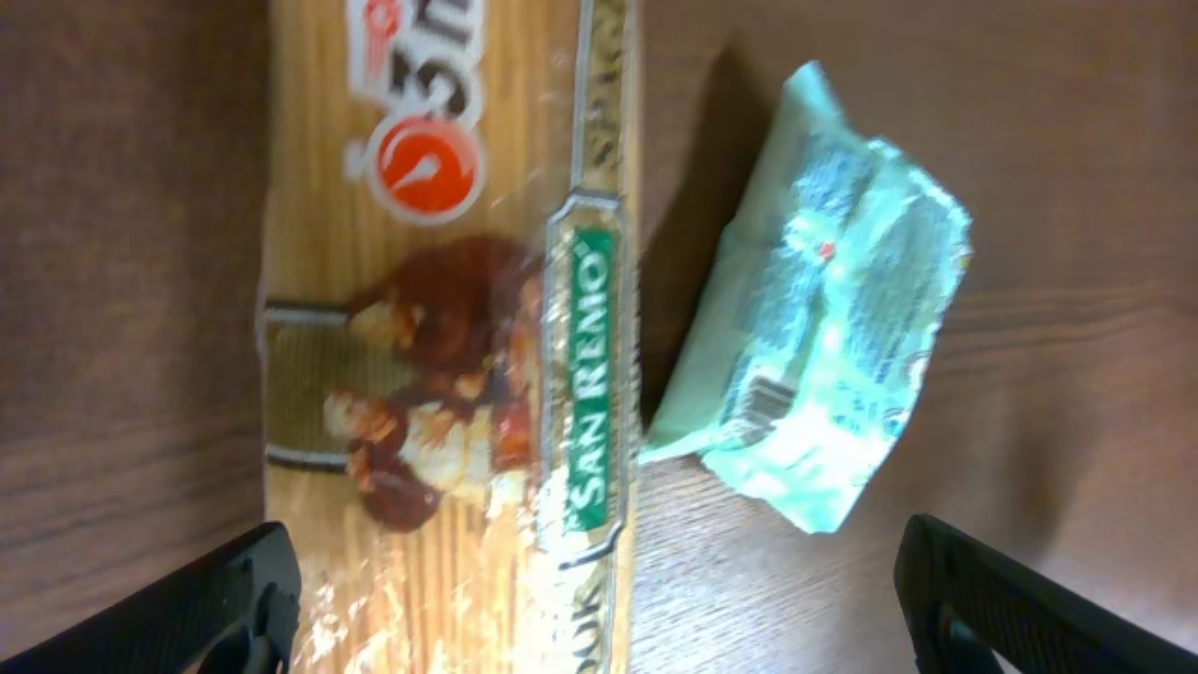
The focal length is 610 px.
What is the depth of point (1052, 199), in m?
0.299
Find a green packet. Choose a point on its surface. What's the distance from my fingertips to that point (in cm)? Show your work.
Where the fingertips would meet: at (593, 553), depth ≈ 9.5 cm
Green packet: at (843, 259), depth ≈ 18.2 cm
Forward = object depth - fingertip depth = 18.2 - 9.5 = 8.7 cm
Right of the fingertips ≈ 7.4 cm
Down from the fingertips ≈ -5.7 cm
Total distance = √(forward² + right² + down²) = √(8.7² + 7.4² + (-5.7)²) = 12.8 cm
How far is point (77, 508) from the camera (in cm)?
12.2
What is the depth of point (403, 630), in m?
0.121
